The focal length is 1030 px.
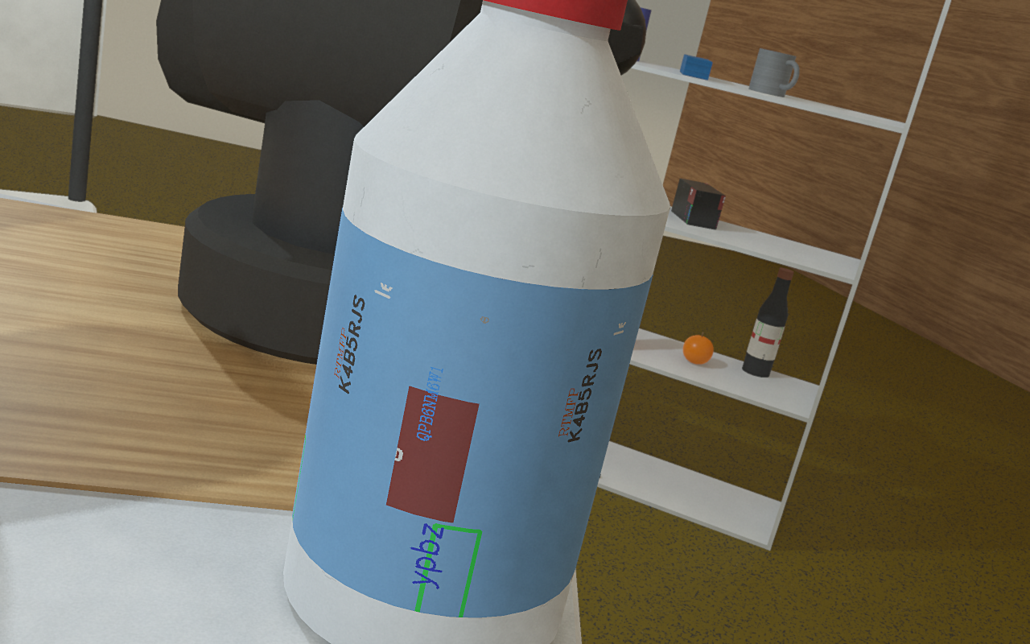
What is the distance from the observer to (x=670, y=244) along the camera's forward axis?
4.737 metres

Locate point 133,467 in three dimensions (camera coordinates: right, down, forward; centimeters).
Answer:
(-9.9, 3.8, 26.7)

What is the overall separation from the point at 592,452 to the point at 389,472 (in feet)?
0.140

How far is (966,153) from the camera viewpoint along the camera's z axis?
3942mm

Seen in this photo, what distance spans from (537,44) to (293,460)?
14.9 centimetres

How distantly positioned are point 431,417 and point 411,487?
0.61 inches

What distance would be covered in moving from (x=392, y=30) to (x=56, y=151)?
4036mm

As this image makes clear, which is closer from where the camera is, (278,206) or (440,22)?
(440,22)

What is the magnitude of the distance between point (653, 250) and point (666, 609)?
1.681 metres

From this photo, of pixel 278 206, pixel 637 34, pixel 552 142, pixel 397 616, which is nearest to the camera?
pixel 552 142

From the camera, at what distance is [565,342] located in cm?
19.4

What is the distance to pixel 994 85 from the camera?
12.615ft

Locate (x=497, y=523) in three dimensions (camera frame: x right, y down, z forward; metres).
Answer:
(-0.003, 0.040, 0.204)

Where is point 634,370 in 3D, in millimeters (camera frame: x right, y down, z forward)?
(344, 140, 2949)

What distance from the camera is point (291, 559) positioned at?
227 millimetres

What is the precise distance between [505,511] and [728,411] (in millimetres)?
2663

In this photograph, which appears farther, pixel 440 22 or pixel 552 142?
pixel 440 22

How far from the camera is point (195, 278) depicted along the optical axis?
1.194ft

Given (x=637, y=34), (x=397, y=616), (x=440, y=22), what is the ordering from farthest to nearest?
(x=637, y=34), (x=440, y=22), (x=397, y=616)

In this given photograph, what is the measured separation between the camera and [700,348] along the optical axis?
2.130 m

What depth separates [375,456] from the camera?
20.2cm

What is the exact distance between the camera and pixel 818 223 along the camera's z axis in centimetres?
464.8

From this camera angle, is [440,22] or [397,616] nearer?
[397,616]
